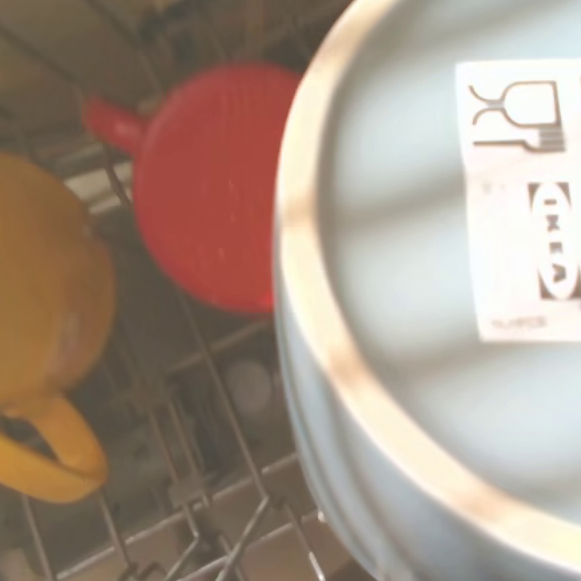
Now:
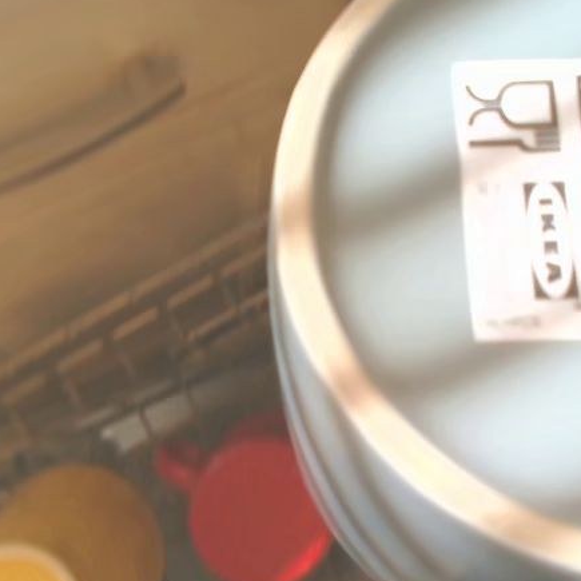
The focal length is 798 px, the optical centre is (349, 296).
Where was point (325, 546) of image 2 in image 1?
hidden
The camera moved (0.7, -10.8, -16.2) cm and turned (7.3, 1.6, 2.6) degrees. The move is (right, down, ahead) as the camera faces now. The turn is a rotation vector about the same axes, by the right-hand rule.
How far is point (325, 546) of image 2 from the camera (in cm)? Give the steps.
In image 1: hidden, so can't triangulate
Depth by eye ≈ 42.2 cm
